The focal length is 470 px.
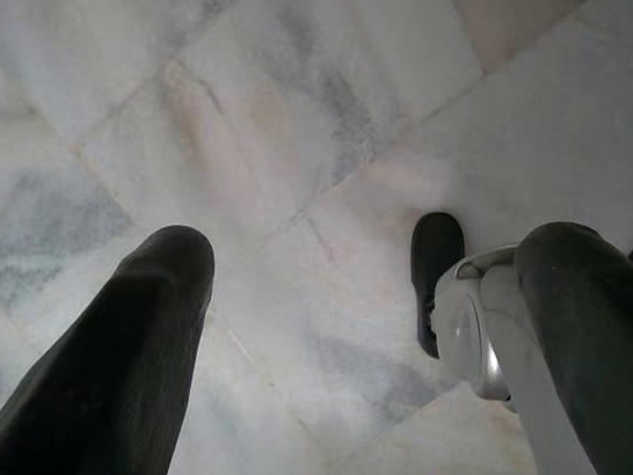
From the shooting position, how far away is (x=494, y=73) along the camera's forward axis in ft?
1.867

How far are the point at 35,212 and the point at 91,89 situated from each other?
7.41 inches

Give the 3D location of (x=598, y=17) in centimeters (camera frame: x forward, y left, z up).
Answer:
(54.8, -34.0, 26.5)

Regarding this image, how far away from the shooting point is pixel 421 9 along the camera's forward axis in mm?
573

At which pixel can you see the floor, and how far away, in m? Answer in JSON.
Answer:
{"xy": [306, 86], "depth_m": 0.600}

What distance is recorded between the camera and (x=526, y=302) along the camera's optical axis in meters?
0.099

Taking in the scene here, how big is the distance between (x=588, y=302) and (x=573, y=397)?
17 millimetres

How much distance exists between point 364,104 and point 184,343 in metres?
0.551

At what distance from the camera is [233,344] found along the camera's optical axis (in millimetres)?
653

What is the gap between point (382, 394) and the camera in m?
0.634

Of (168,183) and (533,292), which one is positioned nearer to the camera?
(533,292)

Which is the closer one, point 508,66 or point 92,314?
point 92,314

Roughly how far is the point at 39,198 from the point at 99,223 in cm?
9.1

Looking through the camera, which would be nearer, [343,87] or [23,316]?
[343,87]

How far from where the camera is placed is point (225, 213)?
63.3 centimetres

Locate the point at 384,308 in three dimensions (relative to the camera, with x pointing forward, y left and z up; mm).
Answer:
(621, -89, -93)

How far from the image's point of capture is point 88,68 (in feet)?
2.071

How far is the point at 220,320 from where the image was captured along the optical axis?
0.651m
